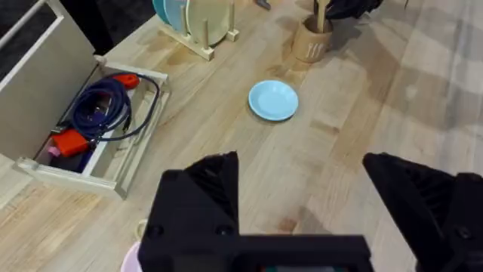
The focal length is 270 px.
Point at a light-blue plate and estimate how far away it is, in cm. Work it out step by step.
Pixel: (272, 95)
Endpoints: (248, 100), (297, 100)
Apparent span = 297 - 248 = 49 px
Real span ≈ 7.8 cm
Distance from the camera = focal length × real span / apparent span = 270 × 7.8 / 49 = 43.0 cm
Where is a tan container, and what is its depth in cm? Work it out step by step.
Pixel: (311, 40)
Endpoints: (296, 34), (327, 45)
Apparent span = √((327 - 296)² + (45 - 34)²) = 33 px
Real span ≈ 5.7 cm
Distance from the camera = focal length × real span / apparent span = 270 × 5.7 / 33 = 46.6 cm
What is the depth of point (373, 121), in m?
0.439
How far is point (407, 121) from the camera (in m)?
0.444
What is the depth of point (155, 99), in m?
0.375
